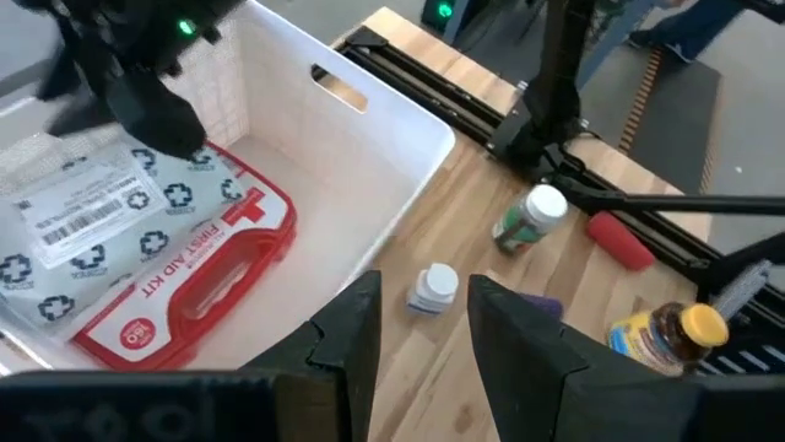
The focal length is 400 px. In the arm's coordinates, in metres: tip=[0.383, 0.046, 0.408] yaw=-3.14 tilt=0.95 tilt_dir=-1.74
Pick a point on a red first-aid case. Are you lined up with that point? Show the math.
Red first-aid case: at (142, 335)
Spot straight below the gripper: (321, 435)
Offset right in the image ≈ -0.180 m
Offset up in the image ≈ 0.070 m
Image right, in the arm's axes = (cos(yaw), sin(yaw)) = (cos(-3.14), sin(-3.14)) = (-1.000, -0.002)
Image up, in the arm's axes = (-sin(yaw), cos(yaw)) = (0.002, -1.000)
Move = offset right × image right + offset up × image up = -0.180 × (-1.000, -0.002) + 0.070 × (0.002, -1.000) = (0.180, -0.070) m
Target = tip + move = (0.383, 0.046) + (0.180, -0.070) = (0.563, -0.024) m
Length of the move = √(0.180² + (-0.070)²) = 0.193 m
Lined up (within 0.02 m)? 0.193 ≥ 0.02, so no
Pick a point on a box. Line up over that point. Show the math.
Box: at (350, 158)
Spot straight below the gripper: (321, 435)
Offset right in the image ≈ -0.002 m
Offset up in the image ≈ 0.310 m
Image right, in the arm's axes = (cos(yaw), sin(yaw)) = (cos(-3.14), sin(-3.14)) = (-1.000, -0.002)
Image up, in the arm's axes = (-sin(yaw), cos(yaw)) = (0.002, -1.000)
Move = offset right × image right + offset up × image up = -0.002 × (-1.000, -0.002) + 0.310 × (0.002, -1.000) = (0.003, -0.310) m
Target = tip + move = (0.383, 0.046) + (0.003, -0.310) = (0.386, -0.264) m
Length of the move = √(0.003² + (-0.310)²) = 0.310 m
Already lined up (within 0.02 m)? 0.310 ≥ 0.02, so no
